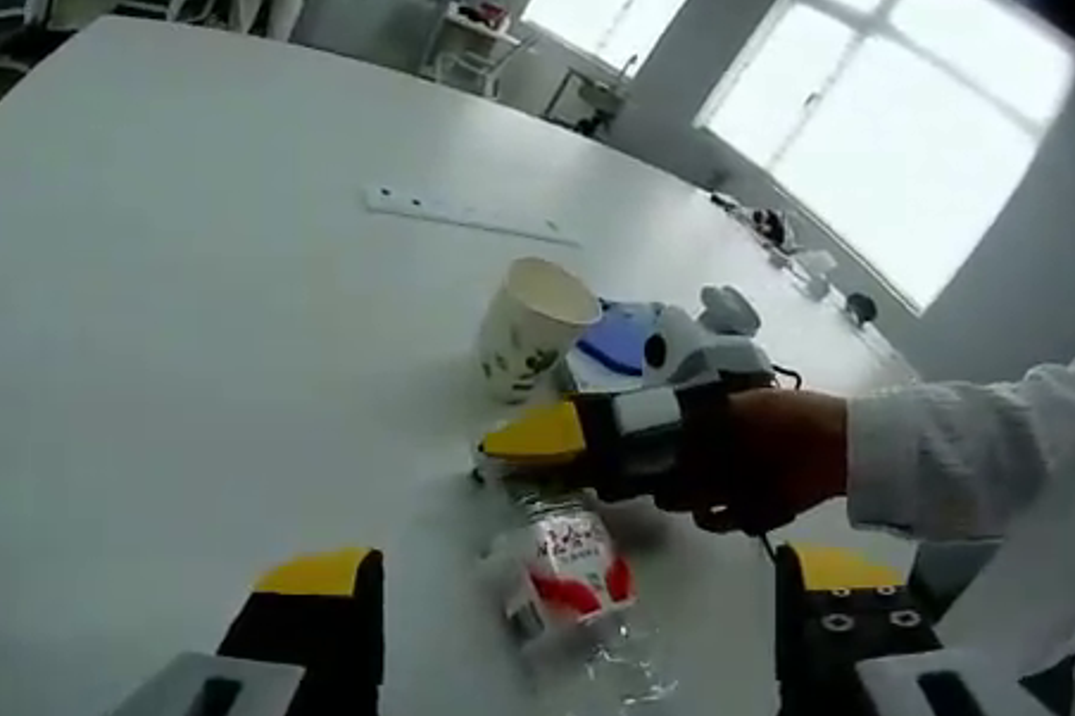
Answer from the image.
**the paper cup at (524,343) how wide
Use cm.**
Approximately 5.4 cm.

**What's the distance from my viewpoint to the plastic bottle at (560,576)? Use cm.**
18.9 cm or so.

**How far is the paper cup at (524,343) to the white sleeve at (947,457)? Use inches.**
Approximately 10.4 in.

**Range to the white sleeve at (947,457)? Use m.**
0.221 m, roughly.

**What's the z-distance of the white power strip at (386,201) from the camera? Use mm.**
About 454 mm from the camera.

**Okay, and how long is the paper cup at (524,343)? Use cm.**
Somewhere around 9.1 cm.

